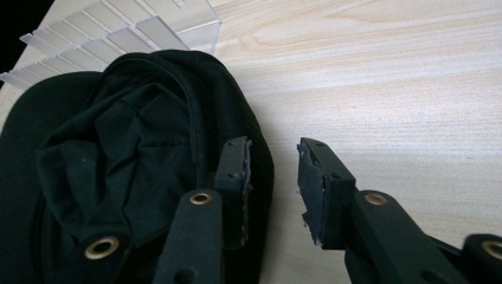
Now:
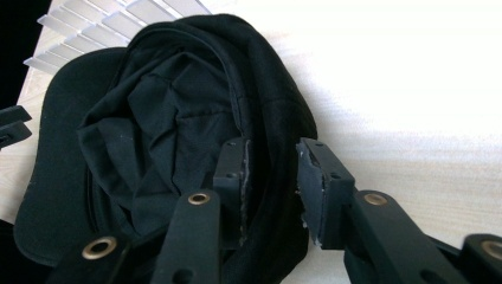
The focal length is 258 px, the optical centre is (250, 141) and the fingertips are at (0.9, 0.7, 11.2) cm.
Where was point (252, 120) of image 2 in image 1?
[208, 155]
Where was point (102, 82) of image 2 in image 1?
[72, 103]
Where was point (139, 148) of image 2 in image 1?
[100, 174]
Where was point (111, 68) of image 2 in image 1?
[84, 91]
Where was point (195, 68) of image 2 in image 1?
[164, 99]
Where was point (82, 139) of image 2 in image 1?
[40, 159]
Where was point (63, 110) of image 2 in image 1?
[26, 128]
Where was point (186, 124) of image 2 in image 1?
[147, 154]
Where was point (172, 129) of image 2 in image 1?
[132, 157]
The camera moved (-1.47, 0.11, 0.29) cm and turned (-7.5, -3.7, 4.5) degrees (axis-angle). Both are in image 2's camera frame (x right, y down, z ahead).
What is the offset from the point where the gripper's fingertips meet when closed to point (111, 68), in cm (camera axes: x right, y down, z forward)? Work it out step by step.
Match in image 1: (84, 91)
Lens distortion: small
With the camera's turn undone = (84, 91) rotated by (7.5, 3.7, -4.5) degrees = (97, 70)
Parallax in x = 97 − 111 = -14 px
Pixels from centre = 97 − 250 = -153 px
Depth = (focal length × move right − pixels from centre × move ahead) / parallax = (258 × (-1.47) − (-153) × 0.29) / (-14) = (-379.26 − (-44.37)) / (-14) = -334.89 / (-14) = 23.9 cm
Right of the camera ≈ -13.0 cm
Down from the camera ≈ -6.9 cm
From the fingertips = (right, down, depth) − fingertips = (-13.0, -6.9, 23.9) − (0.9, 0.7, 11.2) = (-13.9, -7.6, 12.7) cm
Would the fingertips close on that exact spot? no
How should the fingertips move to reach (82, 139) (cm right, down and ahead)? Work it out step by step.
Match in image 1: (40, 159)
Lens distortion: small
With the camera's turn undone = (40, 159) rotated by (7.5, 3.7, -4.5) degrees = (68, 140)
Parallax in x = 68 − 82 = -14 px
Pixels from centre = 68 − 250 = -182 px
Depth = (focal length × move right − pixels from centre × move ahead) / parallax = (258 × (-1.47) − (-182) × 0.29) / (-14) = (-379.26 − (-52.78)) / (-14) = -326.48 / (-14) = 23.3 cm
Right of the camera = (x − centre x) × depth / focal length = (82 − 250) × 23.3 / 258 = -15.2 cm
Down from the camera = (y − centre y) × depth / focal length = (139 − 141) × 23.3 / 258 = -0.2 cm
From the fingertips = (right, down, depth) − fingertips = (-15.2, -0.2, 23.3) − (0.9, 0.7, 11.2) = (-16.1, -0.9, 12.1) cm
Would the fingertips close on that exact spot? no
